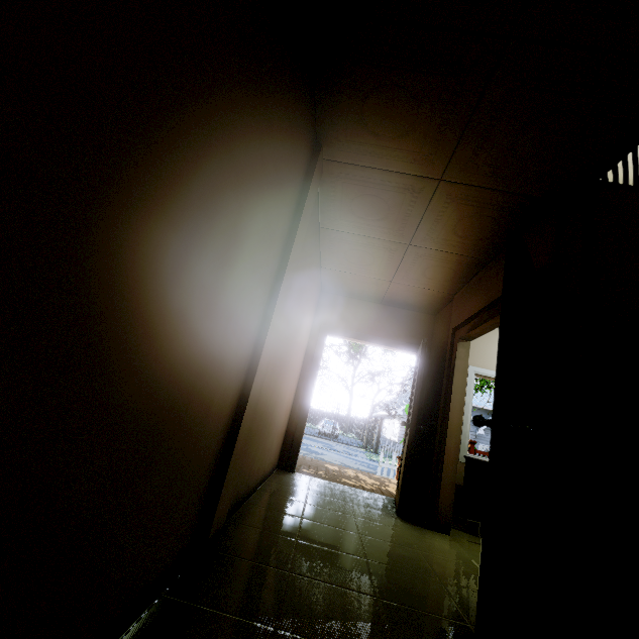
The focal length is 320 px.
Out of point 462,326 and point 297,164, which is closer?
point 297,164

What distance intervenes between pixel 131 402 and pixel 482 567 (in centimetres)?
161

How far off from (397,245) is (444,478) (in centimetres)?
259

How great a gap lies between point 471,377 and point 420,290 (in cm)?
164

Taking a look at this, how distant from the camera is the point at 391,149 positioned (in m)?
2.38

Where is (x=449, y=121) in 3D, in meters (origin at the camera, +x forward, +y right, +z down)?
(2.07, 0.83, -1.27)

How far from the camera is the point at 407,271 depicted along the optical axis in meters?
4.06

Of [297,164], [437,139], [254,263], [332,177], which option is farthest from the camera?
[332,177]

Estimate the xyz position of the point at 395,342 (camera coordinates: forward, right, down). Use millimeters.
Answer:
(5112, 1199, 367)

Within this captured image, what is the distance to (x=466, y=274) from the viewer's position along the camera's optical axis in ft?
12.5

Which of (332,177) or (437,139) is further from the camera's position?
(332,177)

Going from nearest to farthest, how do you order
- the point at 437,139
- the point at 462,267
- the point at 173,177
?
the point at 173,177 < the point at 437,139 < the point at 462,267

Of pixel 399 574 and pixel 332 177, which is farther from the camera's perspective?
pixel 332 177

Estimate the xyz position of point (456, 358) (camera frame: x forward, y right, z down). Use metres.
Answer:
(3.88, 1.65, 0.47)

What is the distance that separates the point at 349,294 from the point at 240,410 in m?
3.59

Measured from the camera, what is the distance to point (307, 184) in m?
2.37

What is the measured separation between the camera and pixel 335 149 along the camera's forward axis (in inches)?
98.3

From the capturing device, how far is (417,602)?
1829 mm

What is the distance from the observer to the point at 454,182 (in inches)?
99.8

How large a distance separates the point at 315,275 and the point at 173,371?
322 cm

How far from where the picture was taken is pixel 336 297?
536 centimetres

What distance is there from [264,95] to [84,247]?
1.07 meters

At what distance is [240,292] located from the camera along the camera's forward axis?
155 cm
